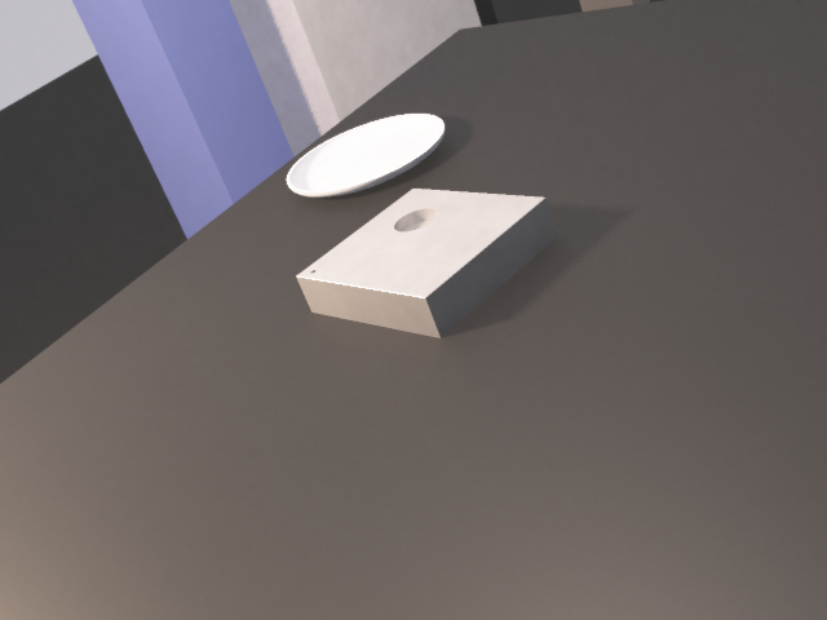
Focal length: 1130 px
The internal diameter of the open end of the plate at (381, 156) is 0.183 metres.
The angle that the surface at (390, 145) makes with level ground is 0°.
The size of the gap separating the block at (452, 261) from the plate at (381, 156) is 0.120 metres.
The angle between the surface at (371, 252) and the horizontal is 0°.
